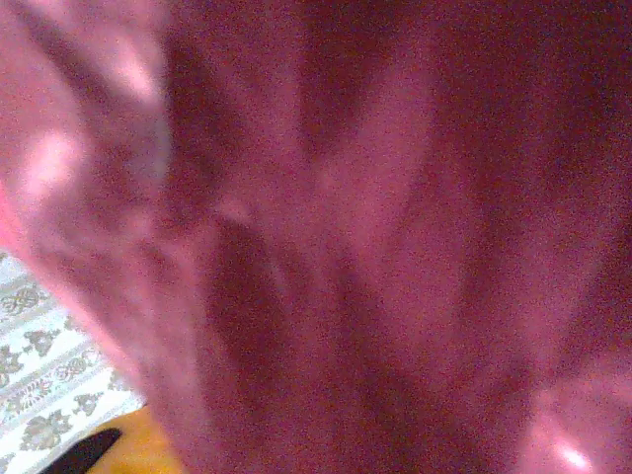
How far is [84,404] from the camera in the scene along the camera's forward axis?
0.64 metres

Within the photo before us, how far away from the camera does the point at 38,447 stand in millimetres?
602

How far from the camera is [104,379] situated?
65.5cm

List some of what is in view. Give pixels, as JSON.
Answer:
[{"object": "paper", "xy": [375, 247]}]

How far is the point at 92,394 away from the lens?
2.117ft

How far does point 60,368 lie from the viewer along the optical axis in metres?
0.60
